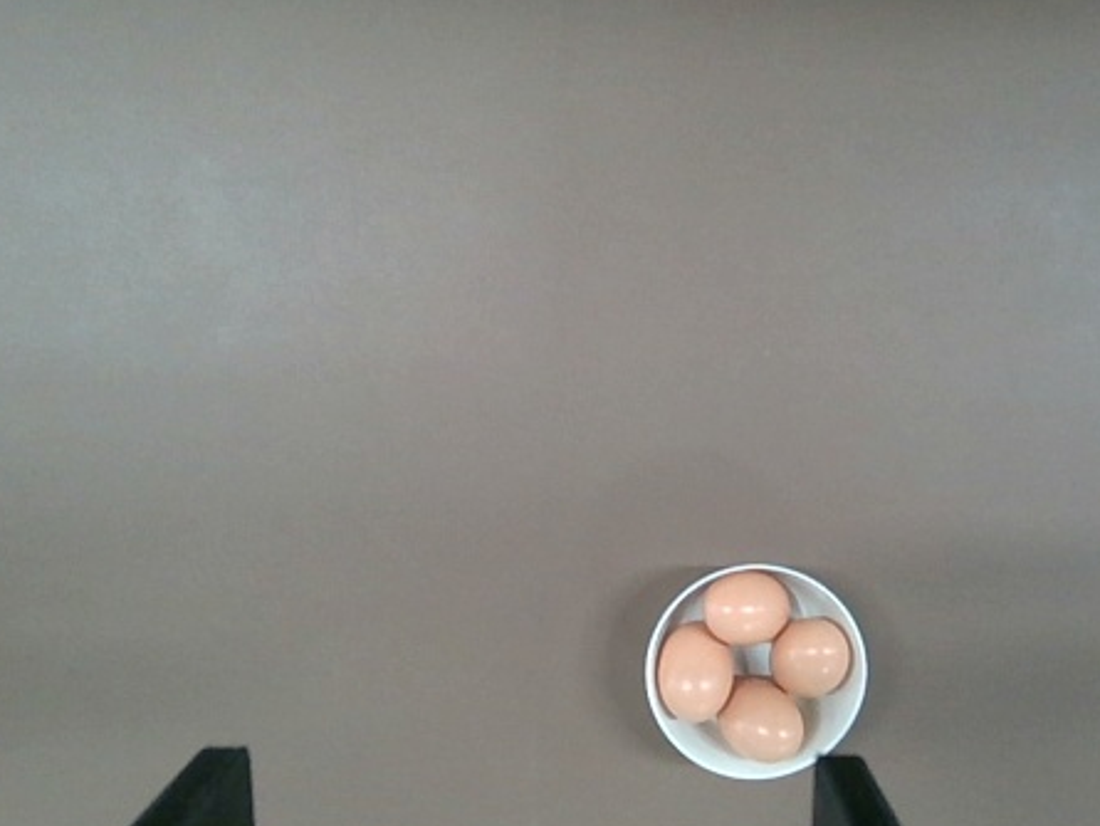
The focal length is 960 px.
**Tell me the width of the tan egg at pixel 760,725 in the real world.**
4.4 centimeters.

